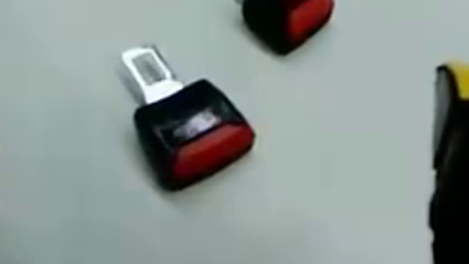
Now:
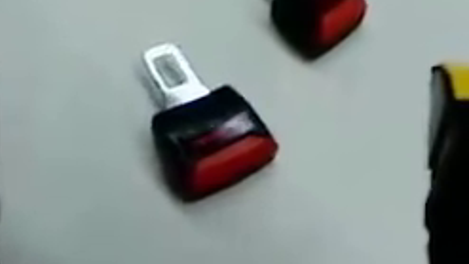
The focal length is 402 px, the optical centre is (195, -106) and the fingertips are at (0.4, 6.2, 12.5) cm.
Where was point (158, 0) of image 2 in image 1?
[134, 5]
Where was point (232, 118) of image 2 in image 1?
[211, 110]
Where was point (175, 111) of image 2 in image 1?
[155, 105]
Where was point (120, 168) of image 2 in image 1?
[105, 162]
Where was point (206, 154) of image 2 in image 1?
[188, 144]
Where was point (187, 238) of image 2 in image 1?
[172, 228]
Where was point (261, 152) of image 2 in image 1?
[240, 141]
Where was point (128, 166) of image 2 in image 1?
[113, 160]
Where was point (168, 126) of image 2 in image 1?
[150, 120]
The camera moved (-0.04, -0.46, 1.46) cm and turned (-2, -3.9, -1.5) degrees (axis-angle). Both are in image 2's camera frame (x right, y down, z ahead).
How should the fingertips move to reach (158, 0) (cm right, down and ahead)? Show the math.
In image 1: (134, 5)
Lens distortion: small
With the camera's turn undone = (134, 5) rotated by (2, 3.9, 1.5) degrees = (160, -12)
Shift in y = -12 − 0 = -12 px
Pixels from centre = -12 − (-106) = 94 px
Depth = (focal length × move down − pixels from centre × move ahead) / shift = (402 × (-0.46) − 94 × 1.46) / (-12) = (-184.92 − 137.24) / (-12) = -322.16 / (-12) = 26.8 cm
Right of the camera ≈ -2.6 cm
Down from the camera ≈ 7.3 cm
Offset = (right, down, depth) − fingertips = (-2.6, 7.3, 26.8) − (0.4, 6.2, 12.5) = (-3.0, 1.1, 14.3) cm
Between the fingers? no
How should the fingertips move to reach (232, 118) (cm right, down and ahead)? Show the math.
In image 1: (211, 110)
Lens distortion: too large to triangulate
Estimated depth ≈ 16.7 cm
Right of the camera ≈ 1.7 cm
Down from the camera ≈ 10.5 cm
Offset = (right, down, depth) − fingertips = (1.7, 10.5, 16.7) − (0.4, 6.2, 12.5) = (1.3, 4.3, 4.2) cm
Between the fingers? no
